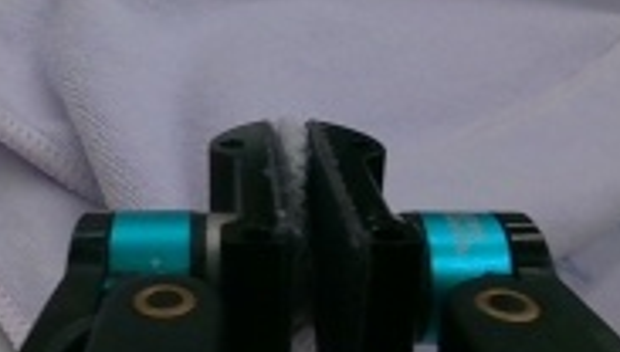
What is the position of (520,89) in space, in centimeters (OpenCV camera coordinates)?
(7.3, -3.1, 26.9)

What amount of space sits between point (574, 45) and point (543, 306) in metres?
0.25

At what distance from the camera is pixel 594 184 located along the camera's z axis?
0.21m

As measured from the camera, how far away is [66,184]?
0.18m

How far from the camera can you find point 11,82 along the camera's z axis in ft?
0.60

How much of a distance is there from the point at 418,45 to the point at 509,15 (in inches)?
2.23

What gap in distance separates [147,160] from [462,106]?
118 mm

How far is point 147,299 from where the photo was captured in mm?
70

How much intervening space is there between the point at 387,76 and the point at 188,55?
0.07m

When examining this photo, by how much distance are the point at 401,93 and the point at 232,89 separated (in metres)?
0.06

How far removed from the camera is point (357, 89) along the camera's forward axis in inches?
9.43

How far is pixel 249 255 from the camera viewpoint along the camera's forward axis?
0.262 ft

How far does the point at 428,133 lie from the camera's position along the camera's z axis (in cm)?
23.5

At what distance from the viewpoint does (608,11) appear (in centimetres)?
33.0

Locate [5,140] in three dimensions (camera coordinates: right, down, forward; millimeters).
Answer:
(-75, -9, 173)

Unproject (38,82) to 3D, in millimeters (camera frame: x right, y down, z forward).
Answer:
(-72, -25, 187)

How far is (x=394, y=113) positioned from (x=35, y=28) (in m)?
0.11

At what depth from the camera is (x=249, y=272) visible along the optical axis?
80 millimetres
